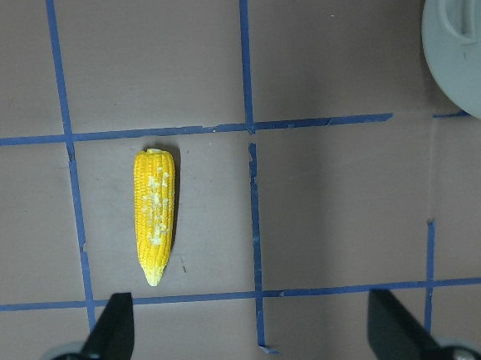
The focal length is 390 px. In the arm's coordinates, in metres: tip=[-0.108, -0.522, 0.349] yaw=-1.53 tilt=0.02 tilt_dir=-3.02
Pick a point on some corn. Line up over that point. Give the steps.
Corn: pixel (153, 164)
Where the gripper would land: (228, 170)
Gap right in the picture: about -0.091 m
Gap up in the picture: about 0.016 m
Picture right, in the arm's axes = (cos(yaw), sin(yaw)) = (cos(-1.53), sin(-1.53)) = (0.041, -0.999)
Picture up, in the arm's axes = (-sin(yaw), cos(yaw)) = (0.999, 0.041)
Move = gap right * picture right + gap up * picture up = -0.091 * (0.041, -0.999) + 0.016 * (0.999, 0.041) = (0.012, 0.092) m
Goal = tip + move = (-0.108, -0.522) + (0.012, 0.092) = (-0.096, -0.430) m
Length of the move = sqrt(0.012^2 + 0.092^2) = 0.093 m
Lined up before the move (within 0.02 m)? 0.093 >= 0.02, so no
